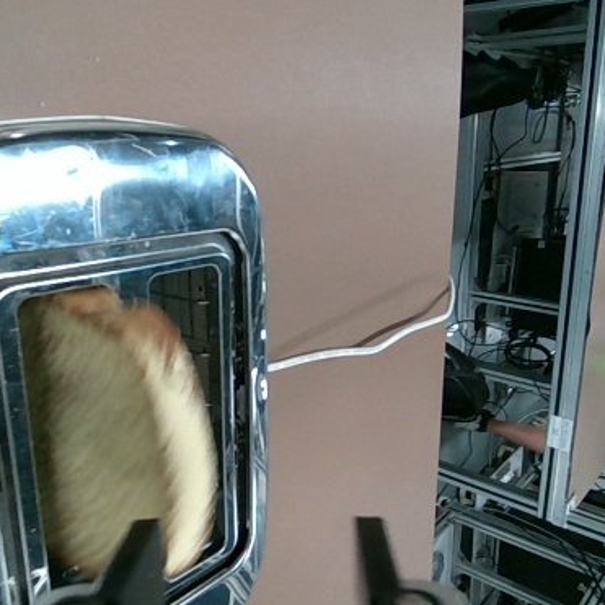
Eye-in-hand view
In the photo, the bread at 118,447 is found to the left of the gripper.
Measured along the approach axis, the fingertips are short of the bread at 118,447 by 5.0cm.
